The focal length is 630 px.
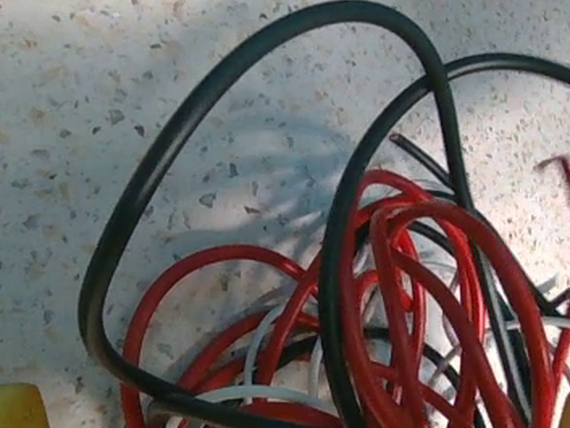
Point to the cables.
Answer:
[423,339]

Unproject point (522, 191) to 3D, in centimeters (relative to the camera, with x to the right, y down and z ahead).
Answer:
(8.7, -0.8, 23.0)

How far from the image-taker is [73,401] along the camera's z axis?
0.11 m

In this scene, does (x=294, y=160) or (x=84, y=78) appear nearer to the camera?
(x=84, y=78)

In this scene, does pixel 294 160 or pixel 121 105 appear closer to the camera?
pixel 121 105

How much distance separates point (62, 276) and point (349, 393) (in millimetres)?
55

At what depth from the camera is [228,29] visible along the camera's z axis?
145 millimetres

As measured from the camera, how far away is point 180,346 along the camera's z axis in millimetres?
129

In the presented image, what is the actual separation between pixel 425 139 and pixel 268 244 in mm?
72

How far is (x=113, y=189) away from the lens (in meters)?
0.12

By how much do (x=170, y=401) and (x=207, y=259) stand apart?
32 mm

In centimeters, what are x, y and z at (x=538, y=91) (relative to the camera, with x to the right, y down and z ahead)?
(10.1, -4.9, 24.8)

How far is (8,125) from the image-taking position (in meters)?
0.11

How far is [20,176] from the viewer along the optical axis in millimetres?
111

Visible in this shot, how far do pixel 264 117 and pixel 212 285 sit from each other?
4.2cm

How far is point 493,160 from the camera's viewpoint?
0.716ft

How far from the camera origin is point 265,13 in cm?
15.3
